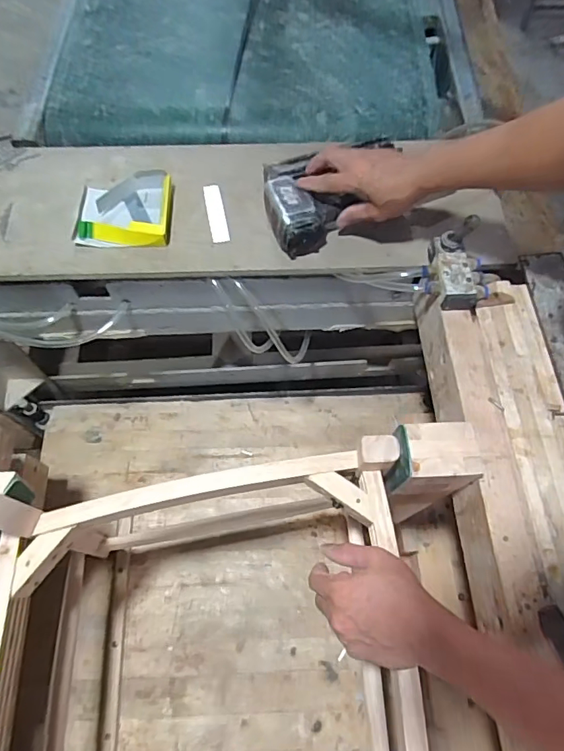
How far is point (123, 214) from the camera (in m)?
0.715
